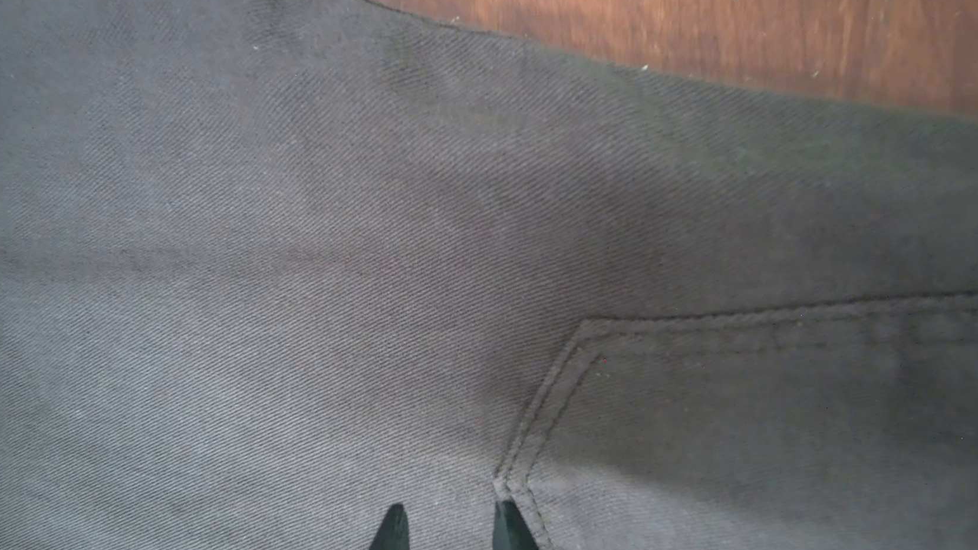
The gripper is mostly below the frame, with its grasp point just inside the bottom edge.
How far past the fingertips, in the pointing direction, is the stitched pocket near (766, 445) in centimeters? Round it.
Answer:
3 centimeters
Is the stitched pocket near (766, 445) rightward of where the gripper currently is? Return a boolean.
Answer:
True
